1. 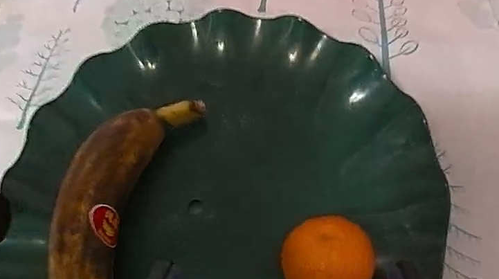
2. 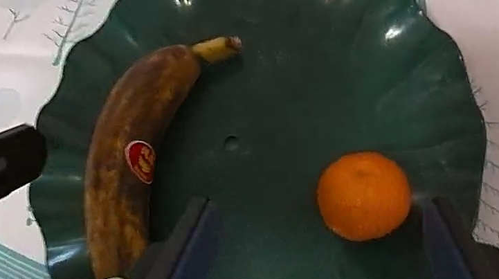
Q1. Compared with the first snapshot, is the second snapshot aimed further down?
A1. yes

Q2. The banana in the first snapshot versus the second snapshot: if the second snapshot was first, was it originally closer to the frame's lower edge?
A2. no

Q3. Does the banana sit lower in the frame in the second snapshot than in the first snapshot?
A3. no

